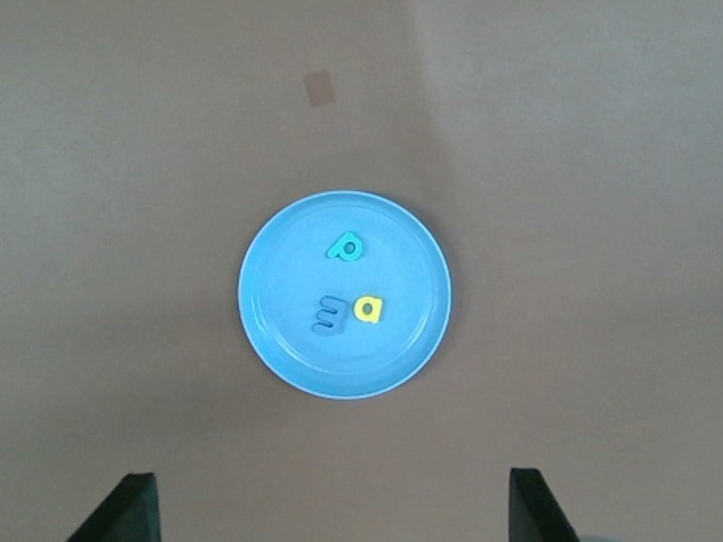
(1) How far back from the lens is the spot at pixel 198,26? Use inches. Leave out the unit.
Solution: 21.3
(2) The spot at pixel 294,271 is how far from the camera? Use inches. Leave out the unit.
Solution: 22.3
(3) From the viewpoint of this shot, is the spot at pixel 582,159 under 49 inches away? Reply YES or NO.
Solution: YES.
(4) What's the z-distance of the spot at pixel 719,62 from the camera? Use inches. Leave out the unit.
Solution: 21.1
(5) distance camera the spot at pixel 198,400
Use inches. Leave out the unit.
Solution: 23.5
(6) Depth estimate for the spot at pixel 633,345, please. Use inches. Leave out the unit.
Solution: 22.8
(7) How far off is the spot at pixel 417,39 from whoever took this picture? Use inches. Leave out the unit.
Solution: 21.2
